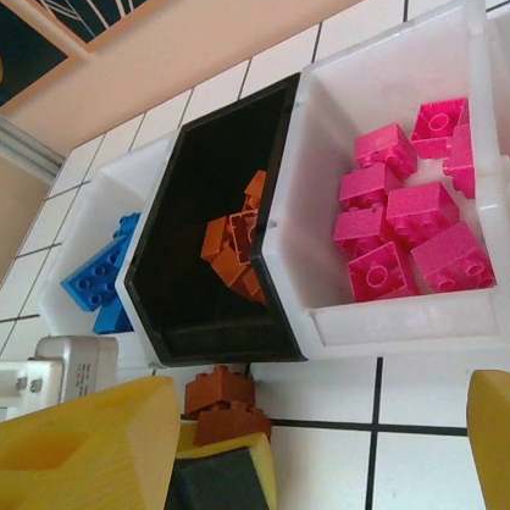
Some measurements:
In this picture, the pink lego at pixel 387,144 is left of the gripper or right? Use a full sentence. In this image, the pink lego at pixel 387,144 sits on the gripper's right.
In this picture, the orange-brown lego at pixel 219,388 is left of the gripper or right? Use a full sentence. In this image, the orange-brown lego at pixel 219,388 sits on the gripper's left.
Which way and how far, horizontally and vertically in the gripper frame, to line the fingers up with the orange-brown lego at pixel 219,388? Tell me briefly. You'd move 5.6 centimetres to the left and 14.3 centimetres down.
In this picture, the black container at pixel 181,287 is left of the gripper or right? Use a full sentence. In this image, the black container at pixel 181,287 sits on the gripper's left.
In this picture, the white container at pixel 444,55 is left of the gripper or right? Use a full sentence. In this image, the white container at pixel 444,55 sits on the gripper's right.
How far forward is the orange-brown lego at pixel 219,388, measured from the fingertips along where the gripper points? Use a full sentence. Counting only the direction the gripper points, the orange-brown lego at pixel 219,388 is ahead of the jaw tips by 14.3 centimetres.
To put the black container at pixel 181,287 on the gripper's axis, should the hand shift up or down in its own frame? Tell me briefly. Go down.
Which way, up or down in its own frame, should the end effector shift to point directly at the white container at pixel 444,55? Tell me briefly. Go up.
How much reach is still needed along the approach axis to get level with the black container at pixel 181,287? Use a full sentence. The gripper's remaining advance to be level with the black container at pixel 181,287 is 21.8 centimetres.
